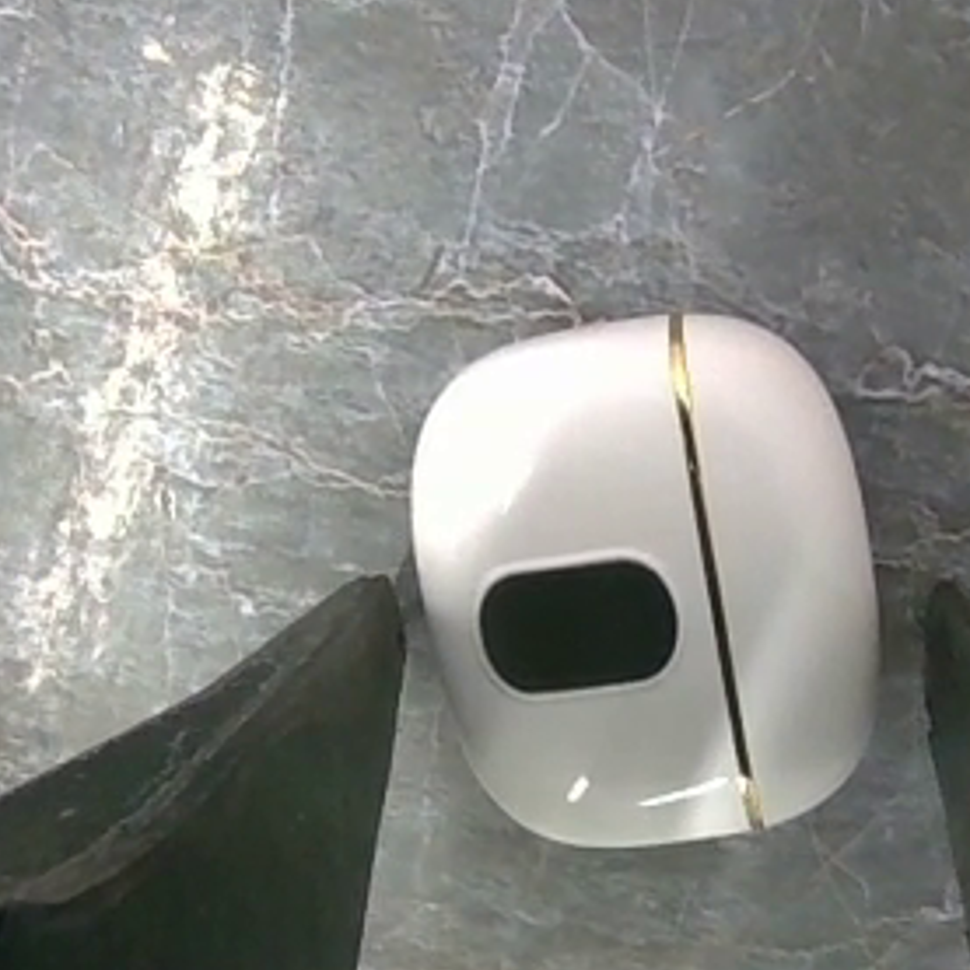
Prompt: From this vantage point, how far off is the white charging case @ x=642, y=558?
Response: 5.1 in

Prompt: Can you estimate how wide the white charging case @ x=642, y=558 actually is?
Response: 1.7 in

